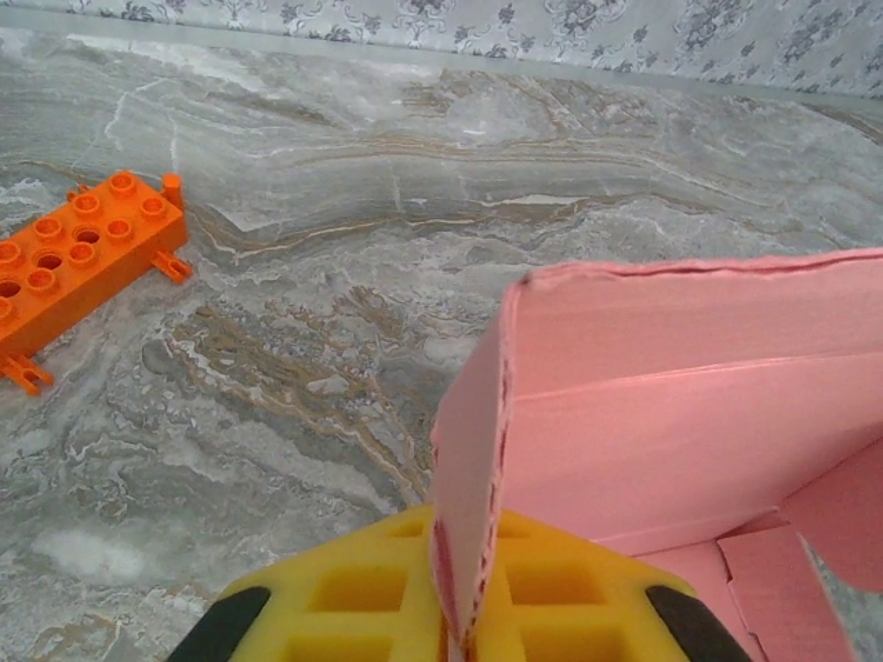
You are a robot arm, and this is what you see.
**To make the centring error on the paper box seen at x=679, y=413 worse, should the camera be rotated left or right?**
left

**Which side should I shove the paper box seen at x=679, y=413 from, right or left, so it slides out of the frame across the more distant side edge?**
right

